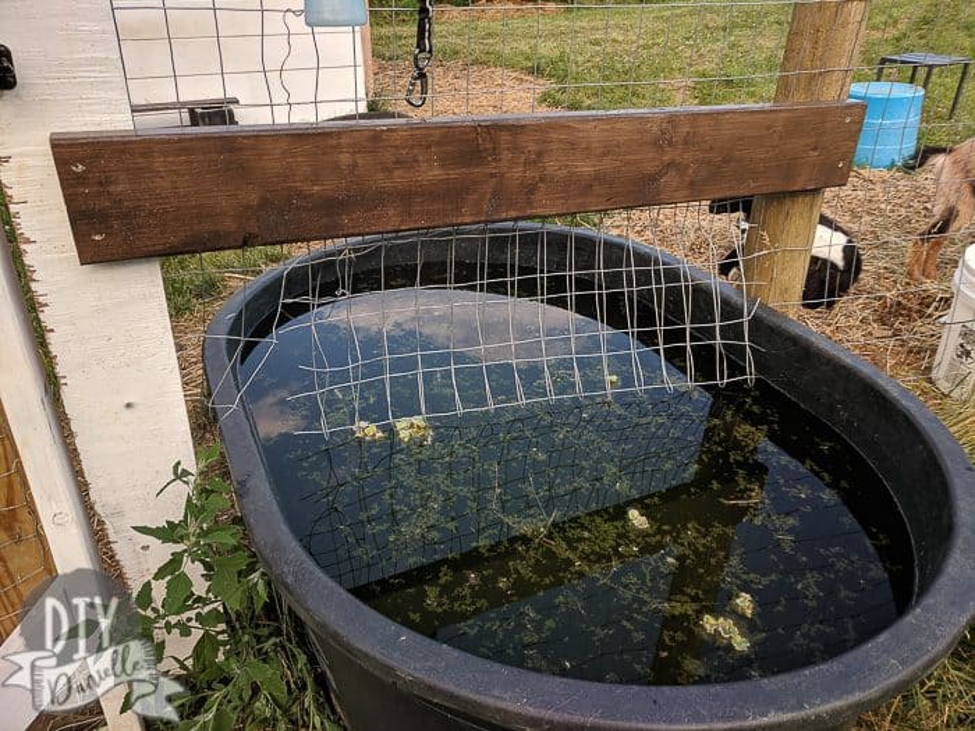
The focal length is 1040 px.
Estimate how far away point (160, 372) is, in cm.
151.4
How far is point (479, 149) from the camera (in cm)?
156.6
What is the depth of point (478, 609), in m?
1.58
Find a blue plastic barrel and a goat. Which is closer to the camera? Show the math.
Blue plastic barrel: at (887, 121), depth ~ 372.2 cm
Goat: at (822, 256), depth ~ 267.0 cm
Depths: 267.0 < 372.2
Answer: goat
